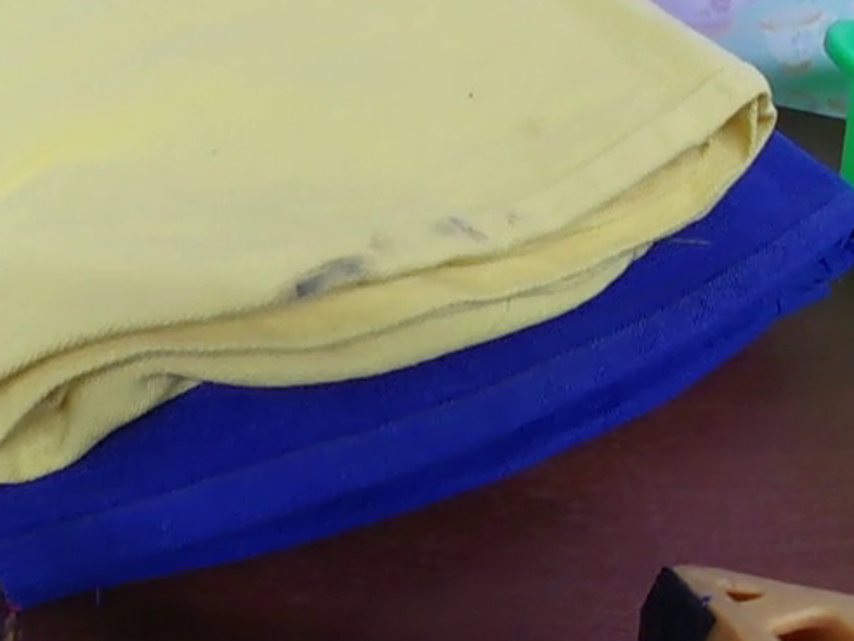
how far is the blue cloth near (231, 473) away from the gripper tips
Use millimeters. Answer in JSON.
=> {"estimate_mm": 83}
